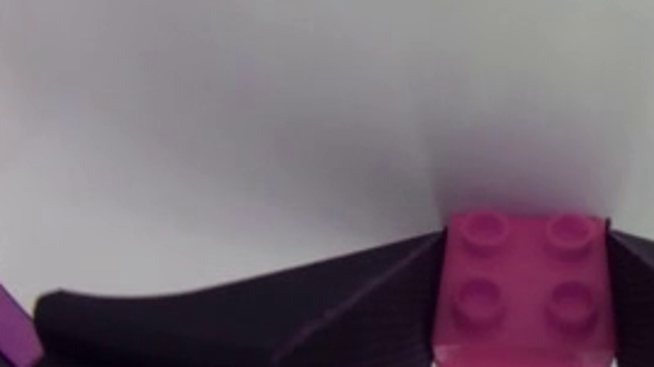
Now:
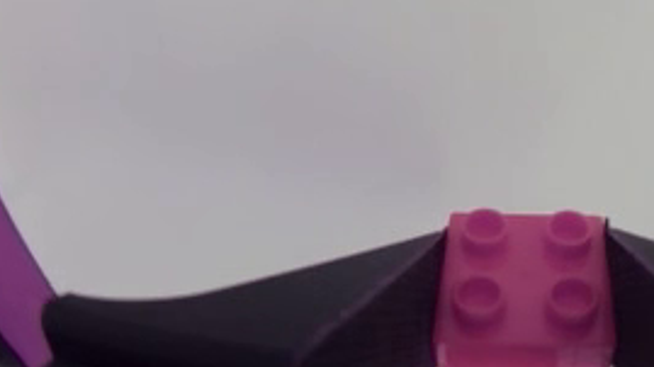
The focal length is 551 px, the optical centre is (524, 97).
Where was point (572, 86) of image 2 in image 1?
[612, 56]
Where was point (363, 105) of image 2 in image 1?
[288, 92]
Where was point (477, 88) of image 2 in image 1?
[459, 63]
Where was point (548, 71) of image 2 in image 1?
[572, 34]
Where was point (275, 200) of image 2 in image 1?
[200, 214]
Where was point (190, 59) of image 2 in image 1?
[66, 39]
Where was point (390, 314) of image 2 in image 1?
on the gripper
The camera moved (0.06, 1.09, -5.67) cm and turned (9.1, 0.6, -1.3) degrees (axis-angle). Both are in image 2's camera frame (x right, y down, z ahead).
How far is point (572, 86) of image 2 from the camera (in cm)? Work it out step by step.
Same point in image 1: (612, 56)
Lens distortion: small
With the camera's turn undone = (612, 56) rotated by (-9.1, -0.6, 1.3) degrees = (606, 146)
Shift in y = 146 − 86 = 60 px
Pixels from centre = 146 − 97 = 49 px
Depth = (focal length × move down − pixels from centre × move ahead) ÷ shift = (551 × 1.09 − 49 × (-5.67)) ÷ 60 = (600.59 − (-277.83)) ÷ 60 = 878.42 ÷ 60 = 14.6 cm
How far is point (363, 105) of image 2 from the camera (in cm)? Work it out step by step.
Same point in image 1: (288, 92)
Lens distortion: too large to triangulate
Depth by eye ≈ 15.1 cm
